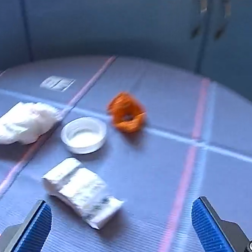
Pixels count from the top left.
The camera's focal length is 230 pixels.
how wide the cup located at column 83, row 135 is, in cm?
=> Roughly 4.6 centimetres.
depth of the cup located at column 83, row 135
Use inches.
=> Roughly 9.1 inches.
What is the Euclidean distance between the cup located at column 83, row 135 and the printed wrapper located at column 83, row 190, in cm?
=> Roughly 7.3 centimetres.
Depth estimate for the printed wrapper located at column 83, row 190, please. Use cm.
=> Roughly 17.3 centimetres.
